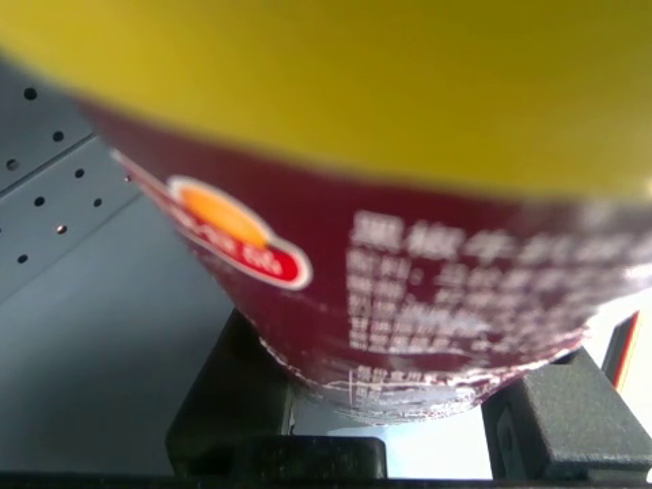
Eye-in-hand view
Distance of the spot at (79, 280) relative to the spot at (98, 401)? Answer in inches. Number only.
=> 2.9
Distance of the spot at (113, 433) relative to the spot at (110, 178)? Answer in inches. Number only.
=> 5.6
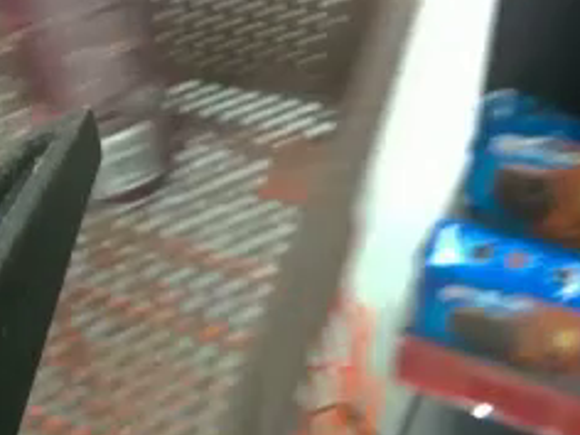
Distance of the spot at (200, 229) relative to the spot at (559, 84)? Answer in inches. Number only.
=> 15.3
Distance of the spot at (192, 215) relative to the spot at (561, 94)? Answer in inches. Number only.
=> 15.4
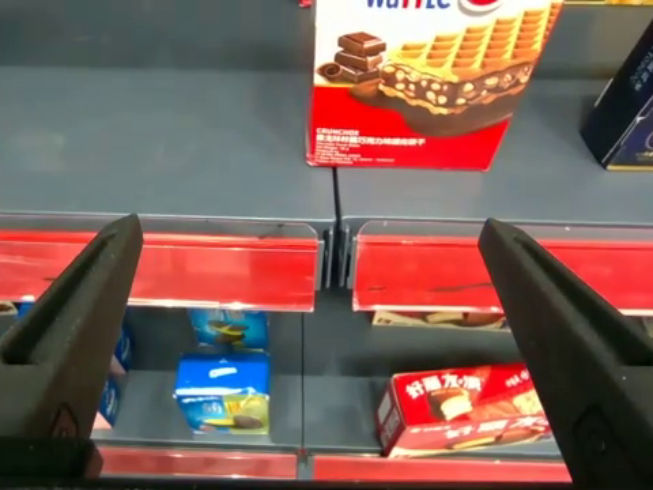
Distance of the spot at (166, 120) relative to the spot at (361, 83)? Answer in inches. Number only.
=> 5.0
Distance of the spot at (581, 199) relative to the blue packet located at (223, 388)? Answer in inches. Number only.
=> 13.8
